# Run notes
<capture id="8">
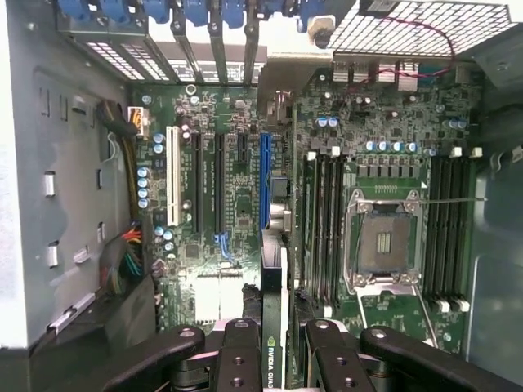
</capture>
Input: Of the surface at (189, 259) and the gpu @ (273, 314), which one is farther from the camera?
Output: The surface at (189, 259)
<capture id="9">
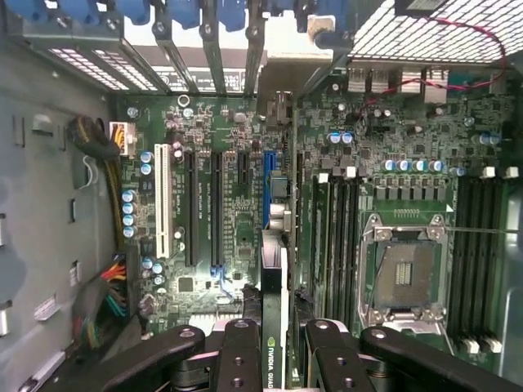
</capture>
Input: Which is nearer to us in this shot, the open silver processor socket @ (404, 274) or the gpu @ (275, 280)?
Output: The gpu
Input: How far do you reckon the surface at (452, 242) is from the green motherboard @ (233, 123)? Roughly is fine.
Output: 21 centimeters
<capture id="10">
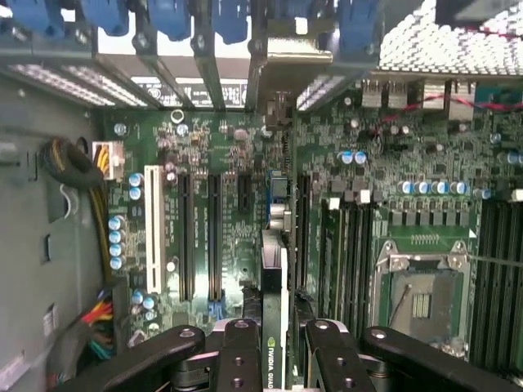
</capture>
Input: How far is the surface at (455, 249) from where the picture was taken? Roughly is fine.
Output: 24 centimeters
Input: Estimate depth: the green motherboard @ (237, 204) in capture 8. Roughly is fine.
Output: 30 centimeters
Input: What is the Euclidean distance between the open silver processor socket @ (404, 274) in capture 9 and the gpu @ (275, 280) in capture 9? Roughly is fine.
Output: 19 centimeters
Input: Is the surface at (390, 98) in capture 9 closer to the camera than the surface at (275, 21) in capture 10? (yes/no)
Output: No
